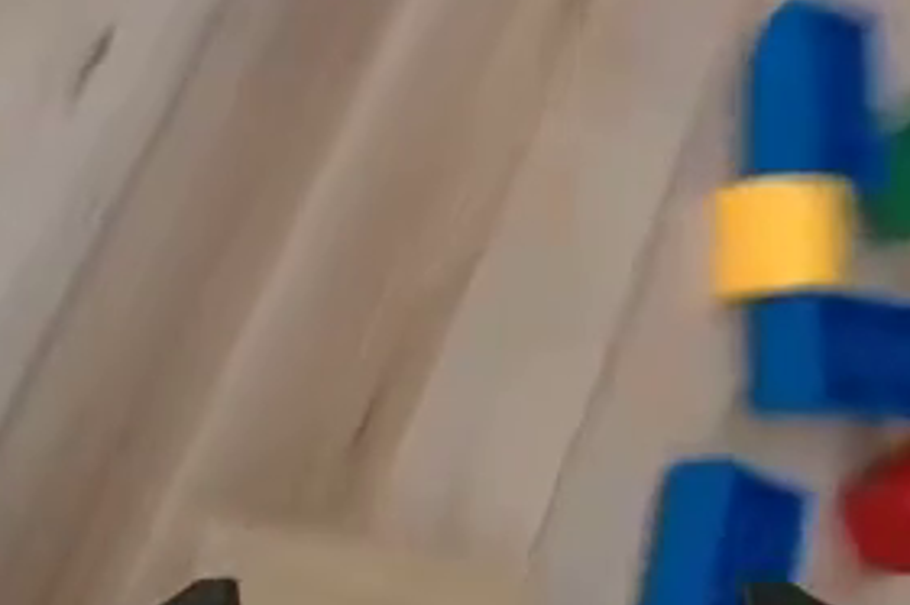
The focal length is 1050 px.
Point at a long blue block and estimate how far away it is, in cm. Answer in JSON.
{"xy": [850, 357], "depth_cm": 27.6}
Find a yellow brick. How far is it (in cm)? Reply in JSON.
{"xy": [778, 215], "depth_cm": 27.5}
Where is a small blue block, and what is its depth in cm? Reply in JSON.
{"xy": [730, 516], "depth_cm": 25.3}
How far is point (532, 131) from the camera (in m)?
0.253
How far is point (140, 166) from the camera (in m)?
0.203
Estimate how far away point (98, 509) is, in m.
0.196
